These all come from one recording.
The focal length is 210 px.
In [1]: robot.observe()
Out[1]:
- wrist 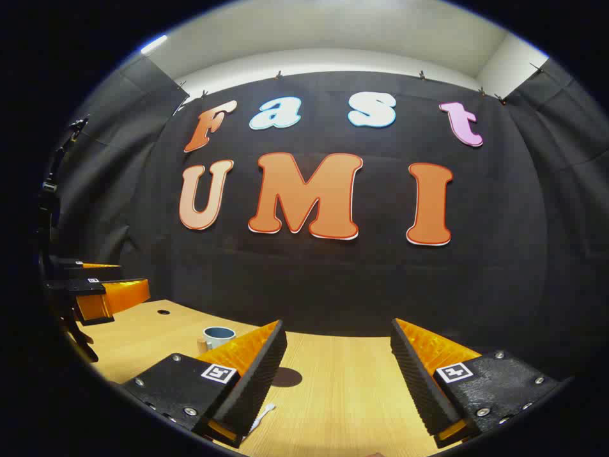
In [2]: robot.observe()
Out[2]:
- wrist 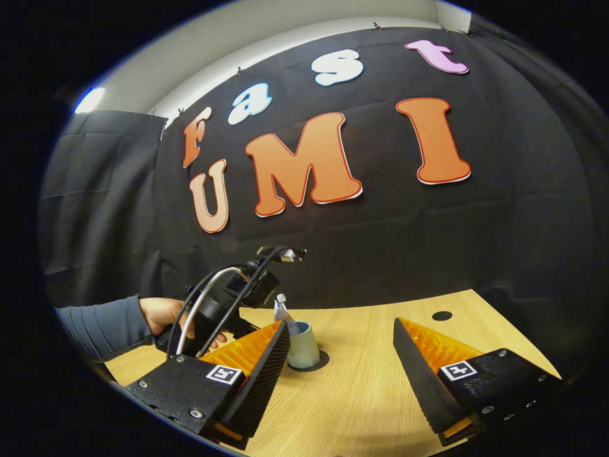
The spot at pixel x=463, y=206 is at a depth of 0.404 m.
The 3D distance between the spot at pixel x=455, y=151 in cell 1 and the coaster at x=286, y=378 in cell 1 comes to 0.872 m.
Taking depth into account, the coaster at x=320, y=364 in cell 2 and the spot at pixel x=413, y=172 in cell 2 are 0.552 m apart.
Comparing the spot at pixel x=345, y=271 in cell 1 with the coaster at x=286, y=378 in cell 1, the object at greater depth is the spot at pixel x=345, y=271 in cell 1.
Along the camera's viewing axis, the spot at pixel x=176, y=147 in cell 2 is 0.931 m out.
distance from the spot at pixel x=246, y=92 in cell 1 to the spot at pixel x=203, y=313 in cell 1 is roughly 1.133 m
